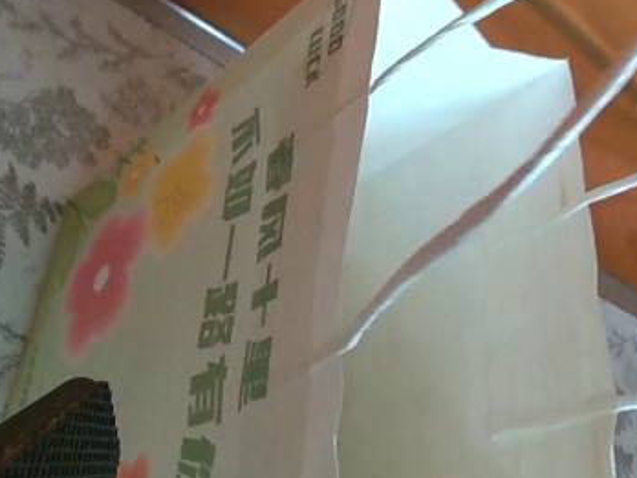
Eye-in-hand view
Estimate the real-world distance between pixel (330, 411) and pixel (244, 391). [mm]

48

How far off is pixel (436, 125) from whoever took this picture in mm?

294

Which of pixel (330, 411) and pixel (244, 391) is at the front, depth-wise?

pixel (330, 411)

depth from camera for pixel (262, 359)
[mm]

200

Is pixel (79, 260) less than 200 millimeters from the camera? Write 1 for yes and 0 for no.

0

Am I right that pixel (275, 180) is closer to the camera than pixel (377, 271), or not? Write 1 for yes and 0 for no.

1

